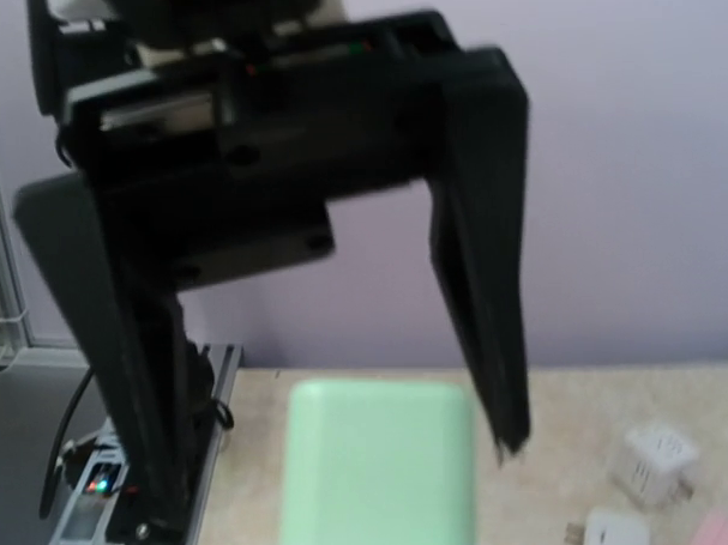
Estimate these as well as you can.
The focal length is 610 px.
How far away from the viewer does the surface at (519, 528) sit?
approximately 51.3 cm
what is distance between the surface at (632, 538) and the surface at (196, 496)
approximately 39.2 cm
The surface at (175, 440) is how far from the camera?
approximately 13.8 cm
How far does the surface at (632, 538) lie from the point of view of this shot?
approximately 48.1 cm
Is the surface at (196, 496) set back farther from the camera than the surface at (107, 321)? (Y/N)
Y
